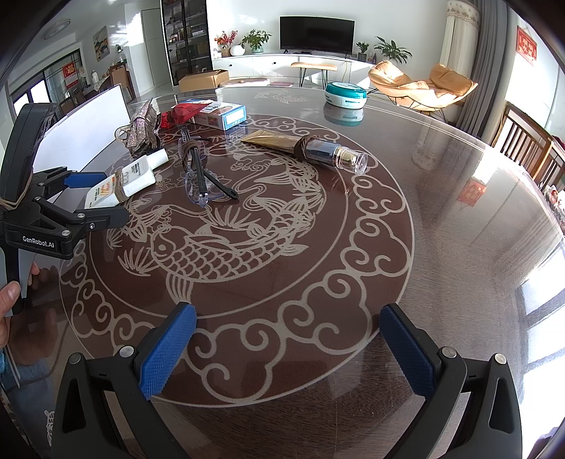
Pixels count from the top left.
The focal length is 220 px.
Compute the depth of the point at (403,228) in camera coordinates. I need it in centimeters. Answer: 14.3 centimeters
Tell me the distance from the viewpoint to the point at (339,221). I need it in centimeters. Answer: 14.6 centimeters
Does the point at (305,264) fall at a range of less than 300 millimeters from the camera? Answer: yes
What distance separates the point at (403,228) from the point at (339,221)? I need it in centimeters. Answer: 5.0 centimeters
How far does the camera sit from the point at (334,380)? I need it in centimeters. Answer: 8.7 centimeters
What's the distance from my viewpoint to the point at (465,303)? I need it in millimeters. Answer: 106 millimeters
